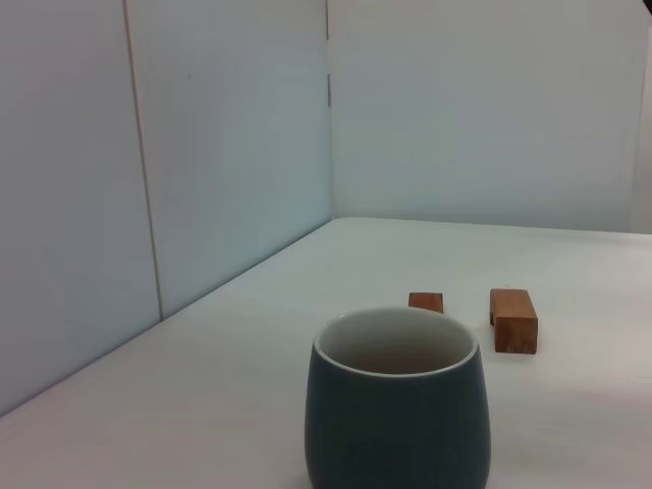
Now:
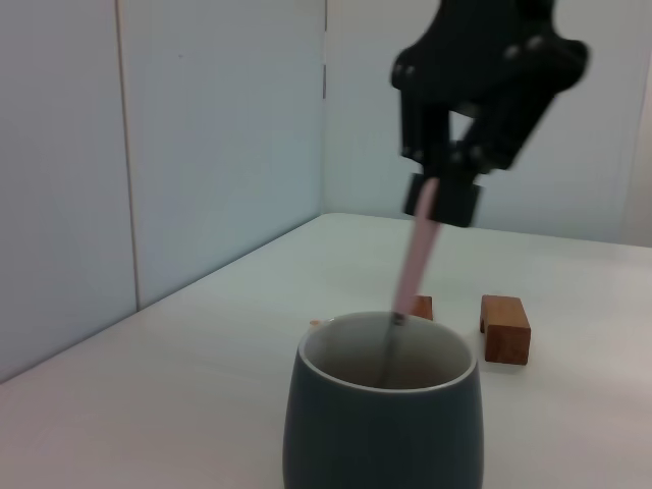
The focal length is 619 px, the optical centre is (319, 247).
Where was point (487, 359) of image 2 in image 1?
[497, 349]
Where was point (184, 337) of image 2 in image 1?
[207, 342]
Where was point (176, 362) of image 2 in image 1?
[200, 365]
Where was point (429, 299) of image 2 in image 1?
[439, 295]
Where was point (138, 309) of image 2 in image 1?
[162, 318]
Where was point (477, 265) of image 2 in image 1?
[486, 261]
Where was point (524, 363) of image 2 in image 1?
[533, 352]
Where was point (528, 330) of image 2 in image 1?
[535, 320]
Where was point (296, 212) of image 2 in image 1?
[309, 218]
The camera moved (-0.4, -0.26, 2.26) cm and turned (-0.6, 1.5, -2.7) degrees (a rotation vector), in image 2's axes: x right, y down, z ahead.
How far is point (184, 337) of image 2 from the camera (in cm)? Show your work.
Match in image 1: (207, 342)
Lens distortion: small
Without the rotation = (207, 342) rotated by (0.6, -1.5, 2.7) degrees = (186, 330)
Parallax in y = 330 - 337 = -7 px, too small to triangulate
Estimated depth ≈ 48.7 cm
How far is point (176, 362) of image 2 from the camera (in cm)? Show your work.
Match in image 1: (200, 365)
Lens distortion: small
Without the rotation = (200, 365) rotated by (0.6, -1.5, 2.7) degrees = (178, 353)
Parallax in y = 353 - 362 = -9 px, too small to triangulate
Estimated depth ≈ 45.0 cm
